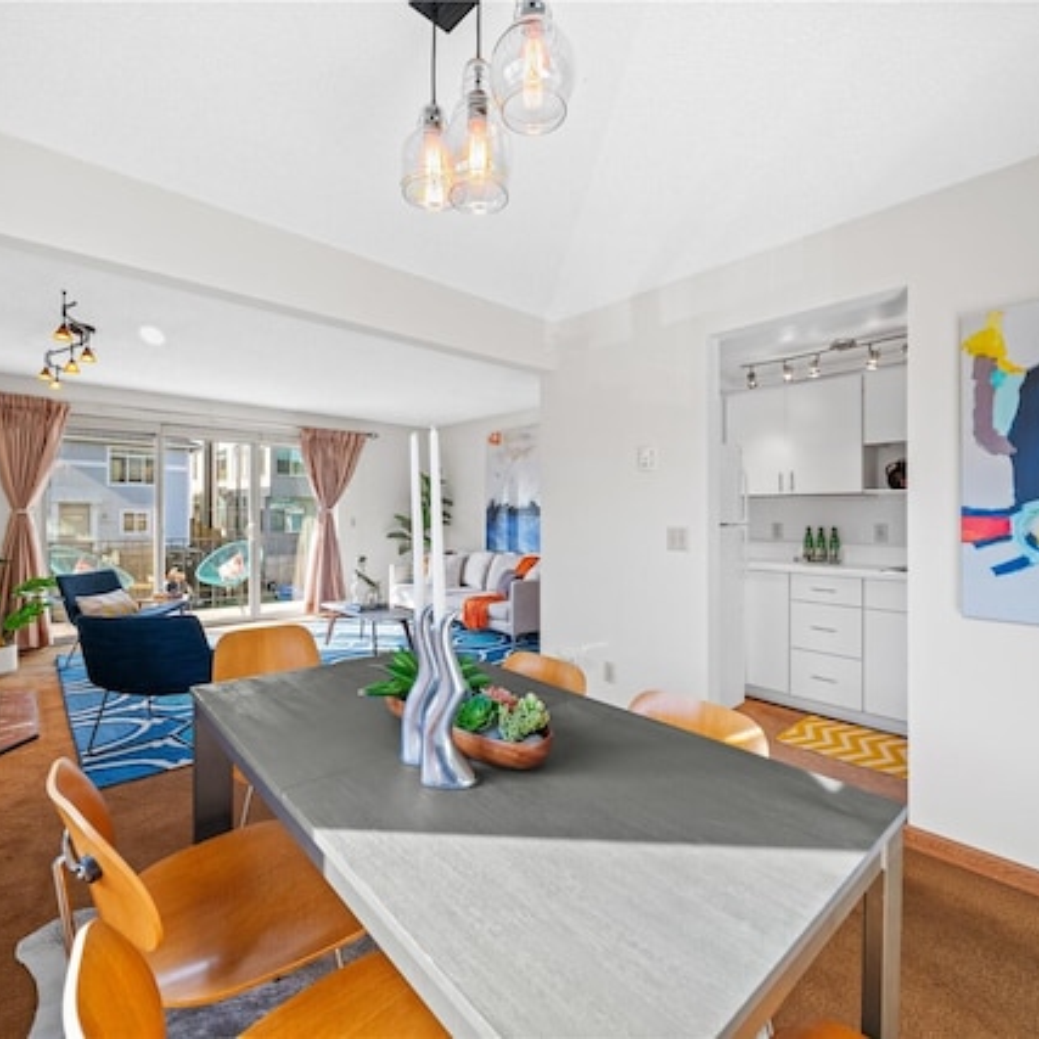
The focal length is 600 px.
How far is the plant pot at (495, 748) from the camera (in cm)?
118.8
